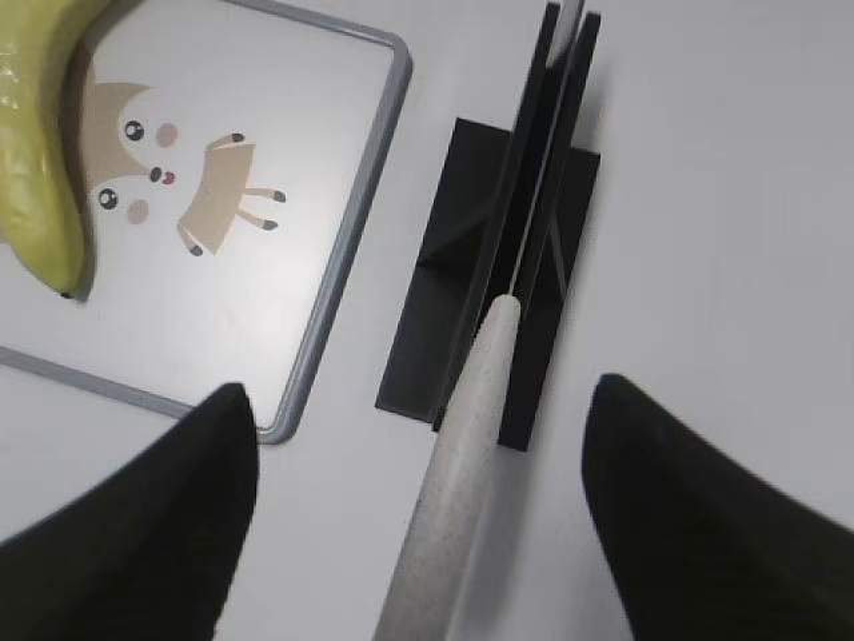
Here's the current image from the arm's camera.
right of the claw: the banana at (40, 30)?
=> no
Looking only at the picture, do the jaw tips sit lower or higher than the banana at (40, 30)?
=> lower
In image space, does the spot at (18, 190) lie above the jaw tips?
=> yes
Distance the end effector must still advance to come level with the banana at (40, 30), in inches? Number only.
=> 10.2
